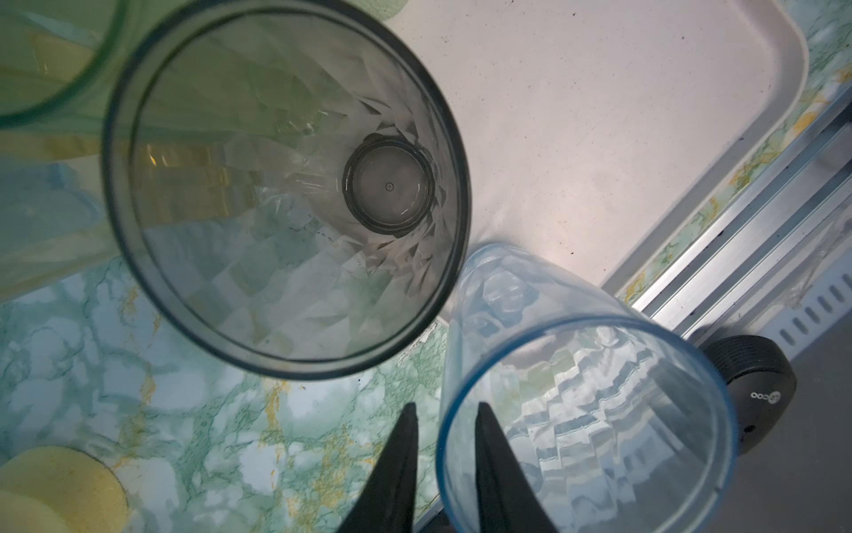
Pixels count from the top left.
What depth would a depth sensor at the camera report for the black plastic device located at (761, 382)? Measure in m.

Approximately 0.202 meters

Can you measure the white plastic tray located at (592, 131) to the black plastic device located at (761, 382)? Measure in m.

Approximately 0.196 meters

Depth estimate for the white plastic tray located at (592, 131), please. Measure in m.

Approximately 0.197 meters

